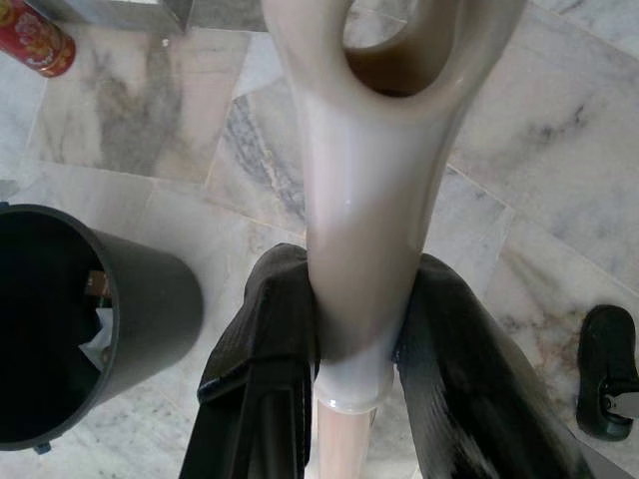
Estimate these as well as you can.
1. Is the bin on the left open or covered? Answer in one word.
Open
2. What depth would a depth sensor at the camera report for point (530, 313)? Answer in cm. No need to be exact. Write numbers in words.
Sixty-six centimetres.
3. I need to know: is point (402, 232) nearer the camera than point (155, 400) is?
Yes.
4. Can you tell if point (190, 368) is closer to the camera than the beige handle near (374, 201)?
No.
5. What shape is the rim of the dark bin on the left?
Round
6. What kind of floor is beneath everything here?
Marble-look tiles
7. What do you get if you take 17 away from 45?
28
